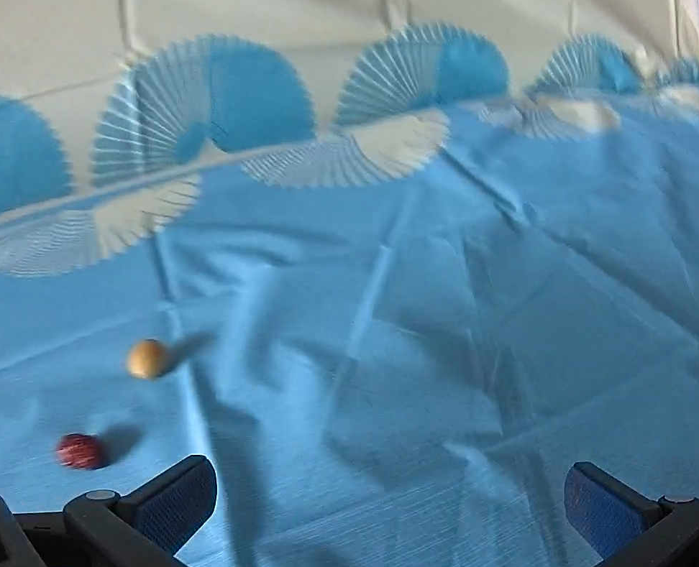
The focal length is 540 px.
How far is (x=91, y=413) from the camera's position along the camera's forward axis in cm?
30.5

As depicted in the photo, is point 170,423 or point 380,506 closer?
point 380,506

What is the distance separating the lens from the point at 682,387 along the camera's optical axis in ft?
0.911

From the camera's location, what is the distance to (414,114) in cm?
64.3

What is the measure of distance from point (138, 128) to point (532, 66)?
533 mm

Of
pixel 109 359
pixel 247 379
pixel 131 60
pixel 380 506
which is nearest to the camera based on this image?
pixel 380 506

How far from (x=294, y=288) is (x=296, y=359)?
74 mm

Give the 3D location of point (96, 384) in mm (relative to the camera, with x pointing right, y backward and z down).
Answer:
(-169, -327, 63)

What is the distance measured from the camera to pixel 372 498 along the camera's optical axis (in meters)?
0.243

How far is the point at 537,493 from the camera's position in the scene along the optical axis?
0.771ft

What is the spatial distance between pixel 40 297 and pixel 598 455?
0.442 metres

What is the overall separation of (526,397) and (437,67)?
1.666 ft

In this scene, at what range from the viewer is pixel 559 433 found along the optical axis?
26.4 cm

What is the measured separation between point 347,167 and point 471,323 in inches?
10.61

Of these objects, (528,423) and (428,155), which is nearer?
(528,423)

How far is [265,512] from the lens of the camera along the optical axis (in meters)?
0.241

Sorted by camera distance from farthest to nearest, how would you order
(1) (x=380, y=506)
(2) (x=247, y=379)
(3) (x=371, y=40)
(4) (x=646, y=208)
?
(3) (x=371, y=40), (4) (x=646, y=208), (2) (x=247, y=379), (1) (x=380, y=506)

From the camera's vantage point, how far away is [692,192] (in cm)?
48.6

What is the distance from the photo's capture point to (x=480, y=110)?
2.130ft

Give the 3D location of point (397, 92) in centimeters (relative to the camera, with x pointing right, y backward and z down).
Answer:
(5.7, -65.4, -24.4)

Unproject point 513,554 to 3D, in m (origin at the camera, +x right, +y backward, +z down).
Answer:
(0.072, -0.210, 0.120)

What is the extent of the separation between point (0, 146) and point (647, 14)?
0.988m

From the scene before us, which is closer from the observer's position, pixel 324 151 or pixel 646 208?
pixel 646 208
